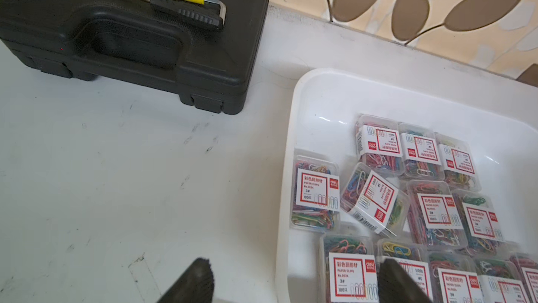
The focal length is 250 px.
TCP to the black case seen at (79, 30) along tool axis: 7.5 inches
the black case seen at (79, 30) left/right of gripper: Left
